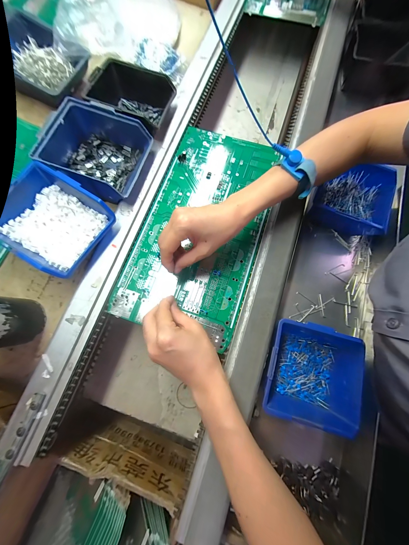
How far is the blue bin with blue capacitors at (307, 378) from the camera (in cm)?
28.9
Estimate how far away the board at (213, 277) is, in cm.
33.4
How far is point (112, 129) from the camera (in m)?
0.297
